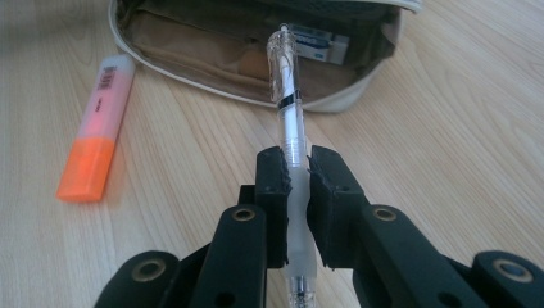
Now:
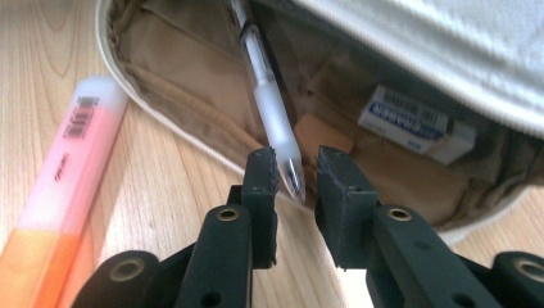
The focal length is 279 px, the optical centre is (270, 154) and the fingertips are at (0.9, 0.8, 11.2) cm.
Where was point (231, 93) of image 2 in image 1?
[204, 48]
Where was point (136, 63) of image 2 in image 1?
[138, 42]
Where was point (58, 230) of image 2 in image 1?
[101, 135]
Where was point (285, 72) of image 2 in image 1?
[236, 32]
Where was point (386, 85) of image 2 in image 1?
[294, 22]
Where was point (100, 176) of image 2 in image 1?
[123, 112]
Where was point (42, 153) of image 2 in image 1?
[82, 108]
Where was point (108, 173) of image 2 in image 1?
[127, 112]
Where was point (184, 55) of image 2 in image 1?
[169, 33]
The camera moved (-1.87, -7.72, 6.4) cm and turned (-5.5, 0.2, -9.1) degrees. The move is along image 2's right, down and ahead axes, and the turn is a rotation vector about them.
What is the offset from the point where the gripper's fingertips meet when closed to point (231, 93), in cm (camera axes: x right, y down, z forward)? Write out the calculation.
Match in image 1: (204, 48)
Lens distortion: small
Without the rotation = (204, 48) rotated by (5.5, -0.2, 9.1) degrees = (221, 6)
Shift in y = 6 - 93 = -87 px
Pixels from centre = 6 - 154 = -148 px
Depth = (focal length * move down - pixels from centre * move ahead) / shift = (279 * (-7.72) - (-148) * 6.4) / (-87) = (-2153.88 - (-947.2)) / (-87) = -1206.68 / (-87) = 13.9 cm
Right of the camera = (x - centre x) * depth / focal length = (231 - 270) * 13.9 / 279 = -1.9 cm
Down from the camera = (y - centre y) * depth / focal length = (93 - 154) * 13.9 / 279 = -3.0 cm
Offset = (right, down, depth) - fingertips = (-1.9, -3.0, 13.9) - (0.9, 0.8, 11.2) = (-2.8, -3.8, 2.7) cm
Between the fingers? no
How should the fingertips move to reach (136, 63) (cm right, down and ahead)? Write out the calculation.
Match in image 1: (138, 42)
Lens distortion: small
Without the rotation = (138, 42) rotated by (5.5, -0.2, 9.1) degrees = (153, -12)
Shift in y = -12 - 63 = -75 px
Pixels from centre = -12 - 154 = -166 px
Depth = (focal length * move down - pixels from centre * move ahead) / shift = (279 * (-7.72) - (-166) * 6.4) / (-75) = (-2153.88 - (-1062.4)) / (-75) = -1091.48 / (-75) = 14.6 cm
Right of the camera = (x - centre x) * depth / focal length = (136 - 270) * 14.6 / 279 = -7.0 cm
Down from the camera = (y - centre y) * depth / focal length = (63 - 154) * 14.6 / 279 = -4.8 cm
Offset = (right, down, depth) - fingertips = (-7.0, -4.8, 14.6) - (0.9, 0.8, 11.2) = (-7.9, -5.6, 3.4) cm
Between the fingers? no
